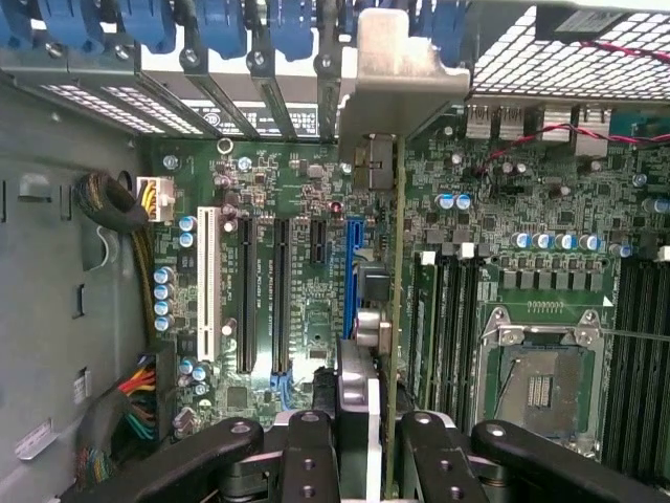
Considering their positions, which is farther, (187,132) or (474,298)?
(474,298)

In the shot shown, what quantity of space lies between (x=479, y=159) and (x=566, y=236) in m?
0.066

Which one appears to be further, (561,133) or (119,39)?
(561,133)

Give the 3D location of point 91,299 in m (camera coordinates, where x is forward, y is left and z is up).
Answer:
(0.189, 0.112, -0.020)

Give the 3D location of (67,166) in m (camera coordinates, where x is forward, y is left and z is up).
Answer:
(0.168, 0.110, 0.037)

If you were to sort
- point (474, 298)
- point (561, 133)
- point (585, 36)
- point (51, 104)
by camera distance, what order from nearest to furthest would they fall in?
point (585, 36)
point (51, 104)
point (561, 133)
point (474, 298)

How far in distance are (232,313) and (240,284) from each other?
0.059 feet

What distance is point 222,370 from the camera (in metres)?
0.242

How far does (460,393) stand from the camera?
246 millimetres

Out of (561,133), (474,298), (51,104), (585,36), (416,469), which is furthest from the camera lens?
(474,298)

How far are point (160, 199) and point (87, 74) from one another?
0.095 meters

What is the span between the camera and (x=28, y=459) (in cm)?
15.1

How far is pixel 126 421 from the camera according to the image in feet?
0.665

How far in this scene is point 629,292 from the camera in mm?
242

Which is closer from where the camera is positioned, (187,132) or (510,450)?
(510,450)

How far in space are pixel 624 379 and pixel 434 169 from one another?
0.568 ft

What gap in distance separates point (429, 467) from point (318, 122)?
0.151 meters

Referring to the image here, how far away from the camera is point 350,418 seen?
0.362 feet

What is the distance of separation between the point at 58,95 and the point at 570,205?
256 mm

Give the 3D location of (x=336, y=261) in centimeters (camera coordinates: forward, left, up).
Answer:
(23.8, -0.1, -0.3)

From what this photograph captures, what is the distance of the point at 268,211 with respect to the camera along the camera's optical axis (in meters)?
0.235

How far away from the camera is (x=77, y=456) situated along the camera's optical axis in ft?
0.578

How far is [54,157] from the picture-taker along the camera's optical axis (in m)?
0.160
